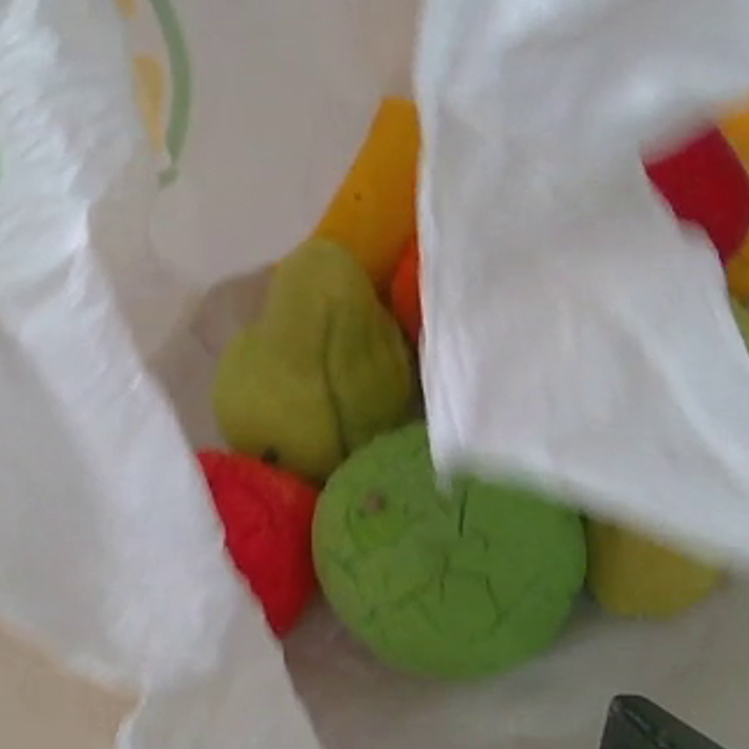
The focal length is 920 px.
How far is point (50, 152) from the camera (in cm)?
13.6
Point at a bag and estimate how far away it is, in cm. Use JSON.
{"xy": [70, 108], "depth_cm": 13.6}
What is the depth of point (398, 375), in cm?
28.6
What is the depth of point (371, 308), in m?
0.283
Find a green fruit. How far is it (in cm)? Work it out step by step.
Position in the image: (459, 580)
Endpoints: (322, 497), (559, 631)
Apparent size = √((559 - 322)² + (631 - 497)²) = 272 px
Real size ≈ 7.1 cm
Depth = focal length · real size / apparent size = 920 · 7.1 / 272 = 24.0 cm
